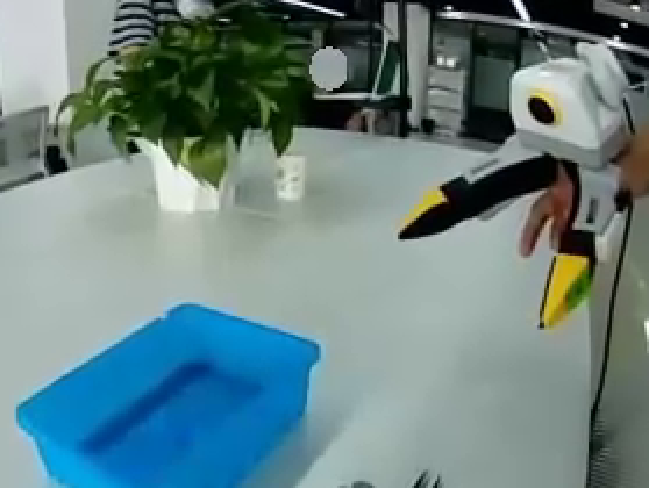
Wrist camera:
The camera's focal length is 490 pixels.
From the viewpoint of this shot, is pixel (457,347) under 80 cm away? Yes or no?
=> yes
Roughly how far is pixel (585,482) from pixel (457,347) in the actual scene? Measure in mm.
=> Looks like 180 mm.
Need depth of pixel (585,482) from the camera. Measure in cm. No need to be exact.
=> Around 28 cm.
